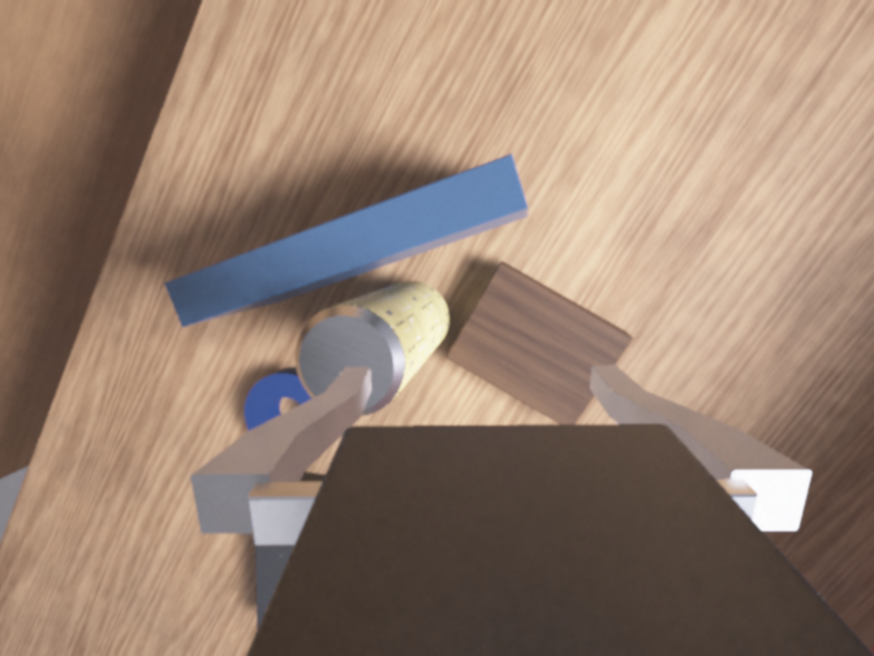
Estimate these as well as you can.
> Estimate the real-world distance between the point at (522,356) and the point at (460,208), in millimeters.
123 millimetres.
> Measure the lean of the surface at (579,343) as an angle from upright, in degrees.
90 deg.
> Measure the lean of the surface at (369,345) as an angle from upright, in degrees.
90 deg.
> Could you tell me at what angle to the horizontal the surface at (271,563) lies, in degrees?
0 deg.
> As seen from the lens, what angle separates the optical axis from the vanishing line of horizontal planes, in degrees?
75 deg.
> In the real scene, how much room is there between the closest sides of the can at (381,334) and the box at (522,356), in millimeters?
9 millimetres.
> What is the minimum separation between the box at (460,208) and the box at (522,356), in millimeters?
22 millimetres.
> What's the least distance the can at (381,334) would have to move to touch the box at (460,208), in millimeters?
15 millimetres.
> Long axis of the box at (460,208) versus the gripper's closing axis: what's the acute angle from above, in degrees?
18 deg.
